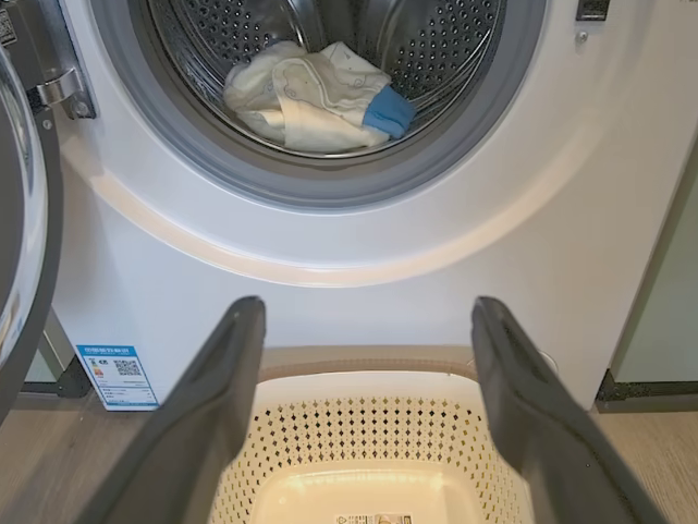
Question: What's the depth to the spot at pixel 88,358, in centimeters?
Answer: About 62.7 cm.

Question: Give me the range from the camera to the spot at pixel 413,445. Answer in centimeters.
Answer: 61.4 cm from the camera.

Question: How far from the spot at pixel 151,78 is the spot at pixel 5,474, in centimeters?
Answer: 53.5 cm or so.

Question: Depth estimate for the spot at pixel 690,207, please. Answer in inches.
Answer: Maybe 17.9 in.

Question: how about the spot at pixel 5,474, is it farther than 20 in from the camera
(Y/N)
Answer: Y

